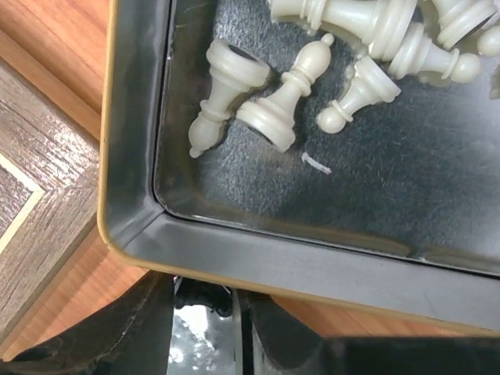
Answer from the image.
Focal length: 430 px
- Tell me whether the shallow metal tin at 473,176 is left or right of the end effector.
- Easy: right.
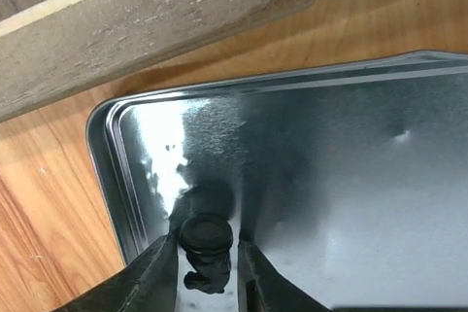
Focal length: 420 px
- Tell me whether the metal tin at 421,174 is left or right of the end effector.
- Easy: right.
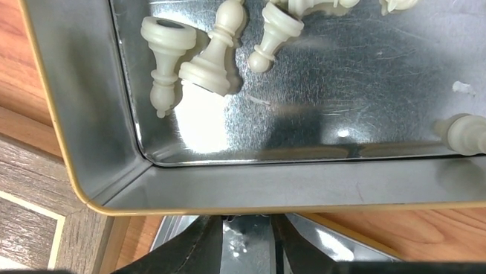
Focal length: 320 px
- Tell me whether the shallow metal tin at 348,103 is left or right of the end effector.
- Easy: right.
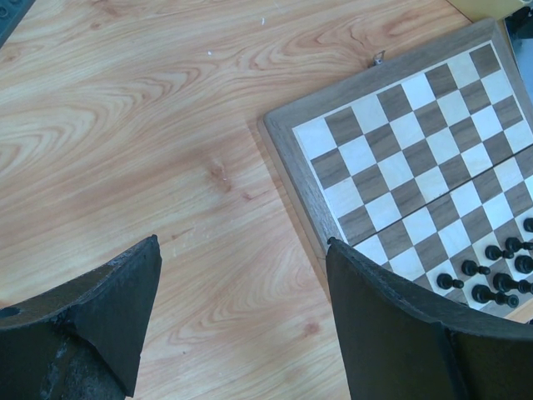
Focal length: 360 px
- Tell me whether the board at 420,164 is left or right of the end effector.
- Easy: right.
